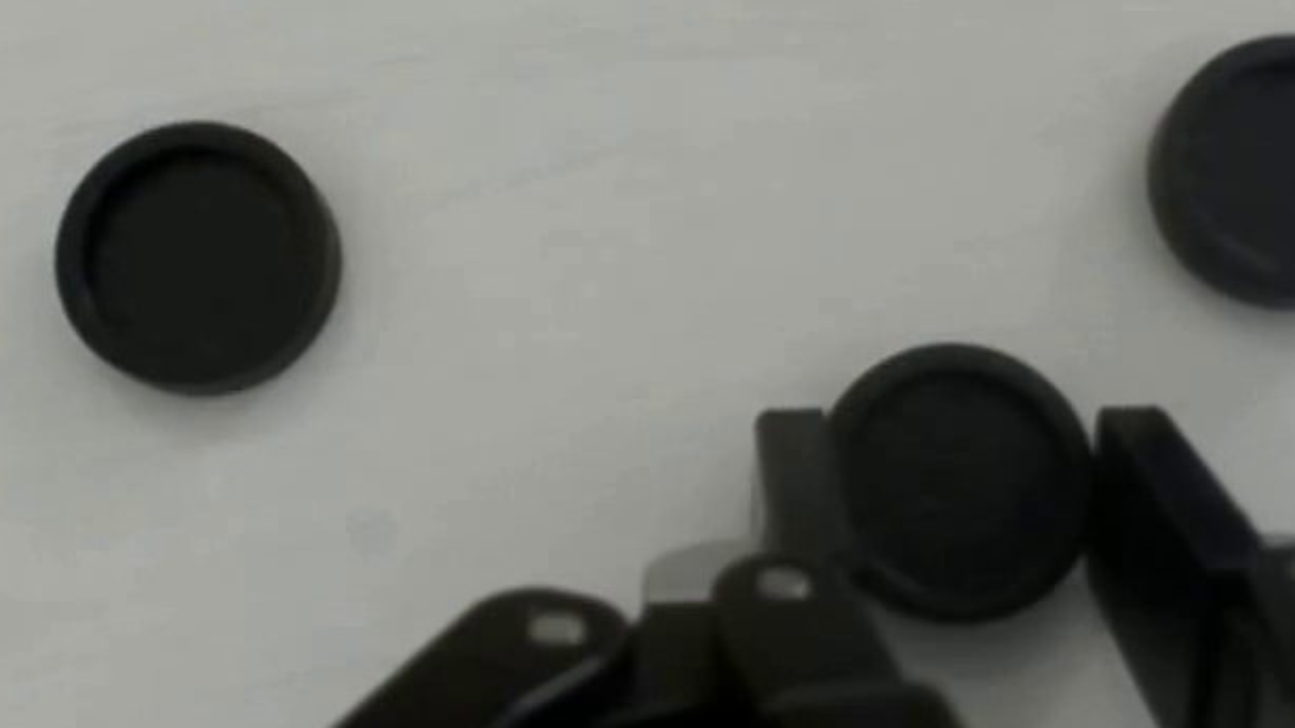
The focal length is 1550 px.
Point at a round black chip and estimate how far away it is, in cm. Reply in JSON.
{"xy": [960, 437], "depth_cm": 16.9}
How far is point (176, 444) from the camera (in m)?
0.180
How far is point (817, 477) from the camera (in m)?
0.151
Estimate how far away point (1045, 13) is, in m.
0.186
